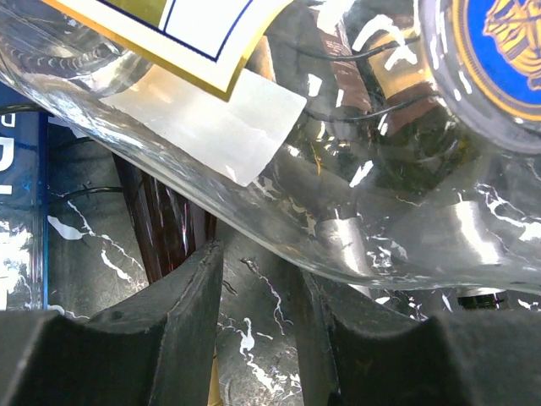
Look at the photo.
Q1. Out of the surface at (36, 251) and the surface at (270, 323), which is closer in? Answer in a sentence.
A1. It looks like the surface at (36, 251) is nearer.

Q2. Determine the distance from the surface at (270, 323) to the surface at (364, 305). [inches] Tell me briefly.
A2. Around 6.8 inches.

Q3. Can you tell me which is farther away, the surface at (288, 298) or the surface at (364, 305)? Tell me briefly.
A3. The surface at (288, 298), by depth.

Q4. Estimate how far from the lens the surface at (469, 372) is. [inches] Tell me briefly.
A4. Approximately 1.2 inches.

